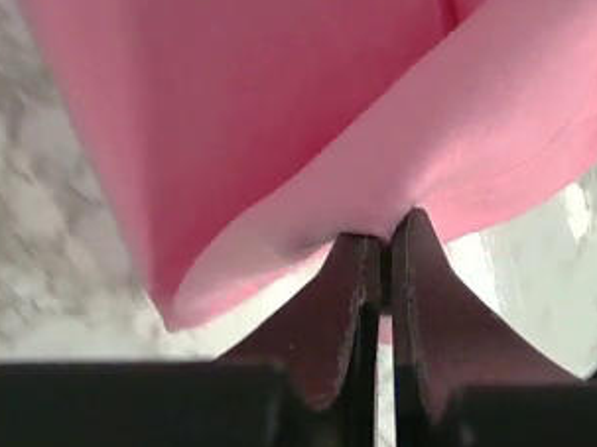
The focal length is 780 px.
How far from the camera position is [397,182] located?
134 millimetres

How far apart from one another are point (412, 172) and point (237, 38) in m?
0.122

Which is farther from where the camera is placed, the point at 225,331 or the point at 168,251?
the point at 225,331

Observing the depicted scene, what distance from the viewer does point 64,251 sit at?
24.8 cm

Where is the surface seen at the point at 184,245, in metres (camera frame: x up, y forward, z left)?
(-0.006, 0.259, 0.036)

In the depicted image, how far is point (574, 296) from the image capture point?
426mm

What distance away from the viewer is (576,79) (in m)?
0.167

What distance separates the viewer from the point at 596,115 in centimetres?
18.7

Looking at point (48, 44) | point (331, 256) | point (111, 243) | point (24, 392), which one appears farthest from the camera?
point (111, 243)

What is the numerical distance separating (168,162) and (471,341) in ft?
0.575

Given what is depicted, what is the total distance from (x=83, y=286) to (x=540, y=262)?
0.772ft

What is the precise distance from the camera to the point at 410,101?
0.146m

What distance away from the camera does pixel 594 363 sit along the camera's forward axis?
1.542 feet

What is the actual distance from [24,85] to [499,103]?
0.135 meters

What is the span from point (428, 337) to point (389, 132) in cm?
6.3

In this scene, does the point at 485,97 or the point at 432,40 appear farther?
the point at 432,40

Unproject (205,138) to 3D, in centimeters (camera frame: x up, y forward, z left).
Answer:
(2.7, 25.0, 2.9)

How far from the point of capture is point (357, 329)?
91 mm

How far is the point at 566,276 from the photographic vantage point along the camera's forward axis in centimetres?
41.2

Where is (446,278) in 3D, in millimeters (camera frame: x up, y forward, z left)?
(-7, 106, -20)

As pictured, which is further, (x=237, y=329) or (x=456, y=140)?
(x=237, y=329)

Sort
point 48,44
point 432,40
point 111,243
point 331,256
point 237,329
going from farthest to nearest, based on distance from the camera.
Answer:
point 237,329, point 432,40, point 111,243, point 48,44, point 331,256
